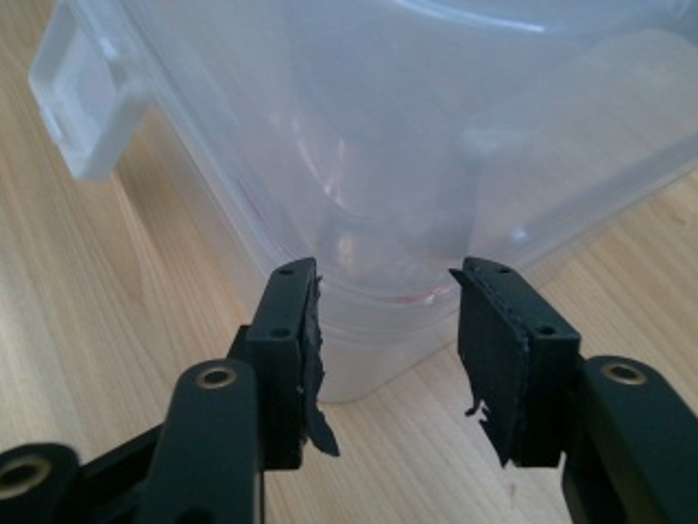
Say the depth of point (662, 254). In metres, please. approximately 0.276 metres
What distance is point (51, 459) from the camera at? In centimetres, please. approximately 5.6 centimetres
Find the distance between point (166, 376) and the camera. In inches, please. approximately 8.0 inches
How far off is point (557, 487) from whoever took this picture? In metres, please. approximately 0.203 metres
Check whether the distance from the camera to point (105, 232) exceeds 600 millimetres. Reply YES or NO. NO
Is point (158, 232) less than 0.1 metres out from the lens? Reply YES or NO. NO
